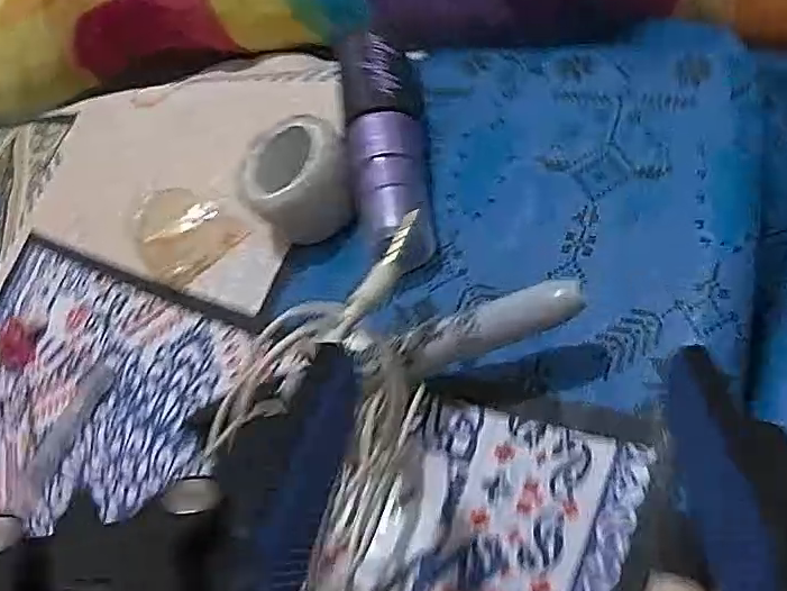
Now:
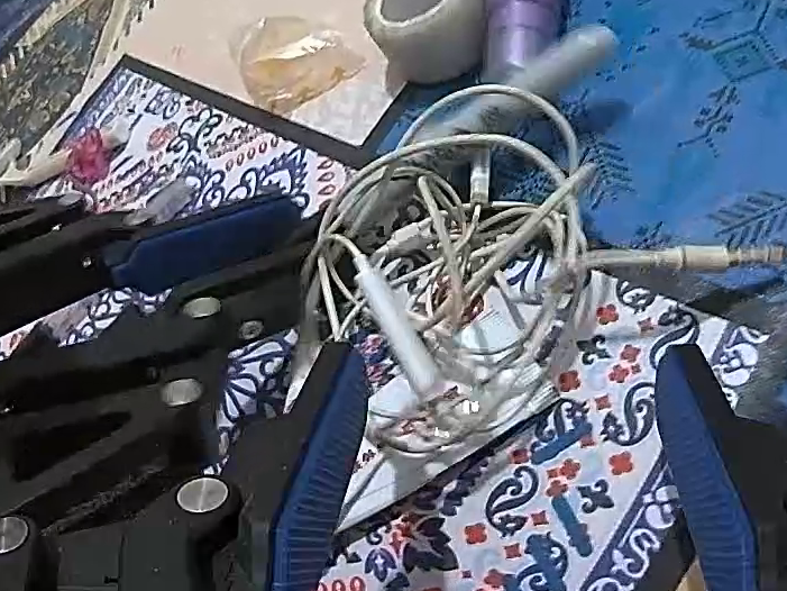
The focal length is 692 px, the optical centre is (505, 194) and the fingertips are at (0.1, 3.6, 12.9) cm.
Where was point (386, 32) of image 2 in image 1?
[262, 204]
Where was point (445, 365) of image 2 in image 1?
[363, 523]
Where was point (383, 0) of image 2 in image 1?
[255, 167]
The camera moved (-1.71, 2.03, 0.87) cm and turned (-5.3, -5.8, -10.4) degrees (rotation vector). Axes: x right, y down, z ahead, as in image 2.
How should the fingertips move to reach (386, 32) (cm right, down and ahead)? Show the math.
Same point in image 1: (262, 204)
Lens distortion: small
With the camera's turn undone = (262, 204) rotated by (5.3, 5.8, 10.4) degrees = (345, 104)
Parallax in y = 104 - 32 = 72 px
Pixels from centre = 104 - 194 = -90 px
Depth = (focal length * move down - pixels from centre * move ahead) / parallax = (692 * 2.03 - (-90) * 0.87) / 72 = (1404.76 - (-78.3)) / 72 = 1483.06 / 72 = 20.6 cm
Right of the camera ~ -3.6 cm
Down from the camera ~ -5.0 cm
Offset = (right, down, depth) - fingertips = (-3.6, -5.0, 20.6) - (0.1, 3.6, 12.9) = (-3.7, -8.6, 7.7) cm
Between the fingers? no
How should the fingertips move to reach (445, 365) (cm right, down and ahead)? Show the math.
Same point in image 1: (363, 523)
Lens distortion: too large to triangulate
Depth by eye ~ 15.4 cm
Right of the camera = (x - centre x) * depth / focal length = (445 - 505) * 15.4 / 692 = -1.3 cm
Down from the camera = (y - centre y) * depth / focal length = (365 - 194) * 15.4 / 692 = 3.8 cm
Offset = (right, down, depth) - fingertips = (-1.3, 3.8, 15.4) - (0.1, 3.6, 12.9) = (-1.4, 0.2, 2.5) cm
Between the fingers? no
